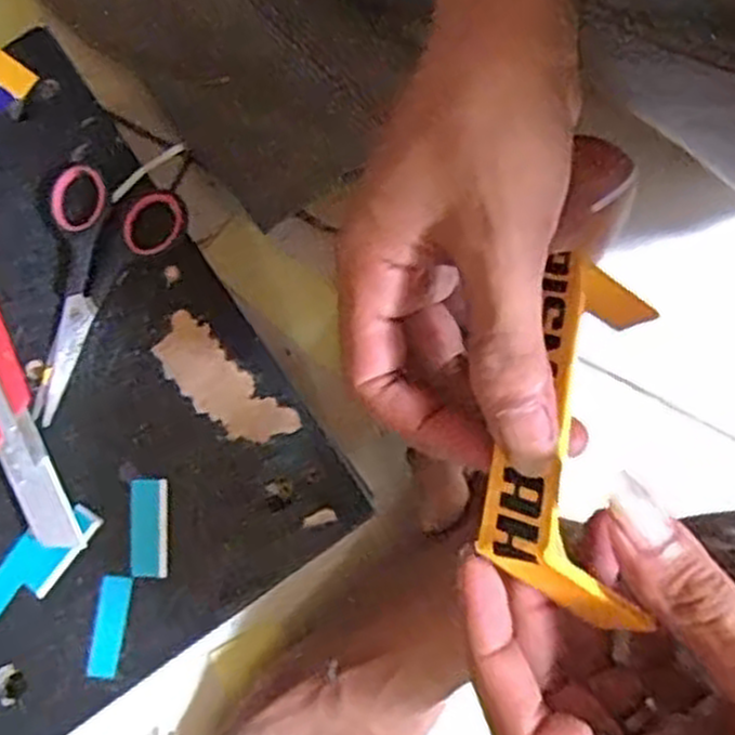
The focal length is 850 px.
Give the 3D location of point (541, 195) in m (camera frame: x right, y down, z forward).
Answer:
(0.050, -0.051, 0.254)

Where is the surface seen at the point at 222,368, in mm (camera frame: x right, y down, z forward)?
(-66, 0, 381)

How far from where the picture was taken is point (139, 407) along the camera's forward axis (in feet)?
1.23

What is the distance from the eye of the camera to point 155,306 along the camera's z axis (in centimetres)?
37.5

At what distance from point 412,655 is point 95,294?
9.23 inches

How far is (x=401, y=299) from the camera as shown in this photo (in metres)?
0.28

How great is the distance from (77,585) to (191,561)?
50 millimetres

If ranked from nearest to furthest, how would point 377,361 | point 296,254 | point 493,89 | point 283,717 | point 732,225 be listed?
point 493,89 → point 377,361 → point 283,717 → point 296,254 → point 732,225

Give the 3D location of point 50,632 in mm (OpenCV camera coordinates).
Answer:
(-138, 114, 368)

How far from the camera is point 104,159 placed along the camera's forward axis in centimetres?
37.8

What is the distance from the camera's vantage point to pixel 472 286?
0.25 metres

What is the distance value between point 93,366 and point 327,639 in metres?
0.21

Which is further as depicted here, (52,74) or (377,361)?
(52,74)

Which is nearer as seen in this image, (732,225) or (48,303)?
(48,303)

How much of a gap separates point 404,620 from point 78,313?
0.23m

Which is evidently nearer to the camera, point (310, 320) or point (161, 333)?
point (161, 333)

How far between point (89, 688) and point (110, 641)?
21 millimetres

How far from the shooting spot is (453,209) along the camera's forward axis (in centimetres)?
25.2

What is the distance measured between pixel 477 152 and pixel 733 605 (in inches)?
5.27

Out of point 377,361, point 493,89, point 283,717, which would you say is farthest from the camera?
point 283,717

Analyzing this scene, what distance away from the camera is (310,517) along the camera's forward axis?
15.23 inches

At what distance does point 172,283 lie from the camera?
376mm

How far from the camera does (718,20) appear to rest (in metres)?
0.36
